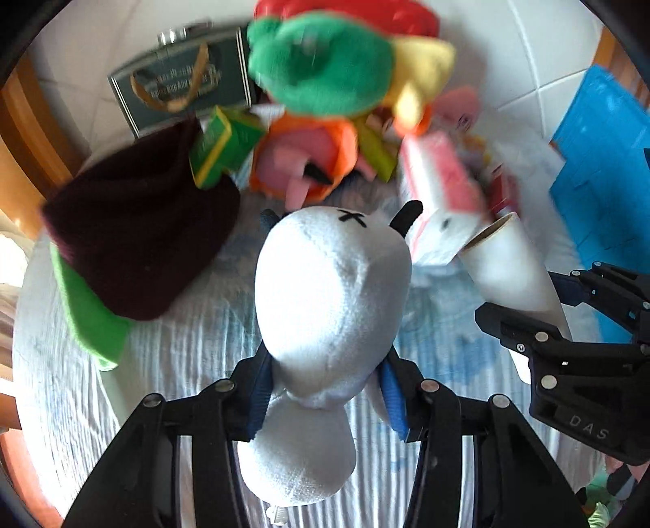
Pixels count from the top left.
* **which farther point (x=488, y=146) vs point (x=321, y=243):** Point (x=488, y=146).
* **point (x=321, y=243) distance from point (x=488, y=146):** 43 cm.
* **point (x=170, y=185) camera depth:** 17 cm.
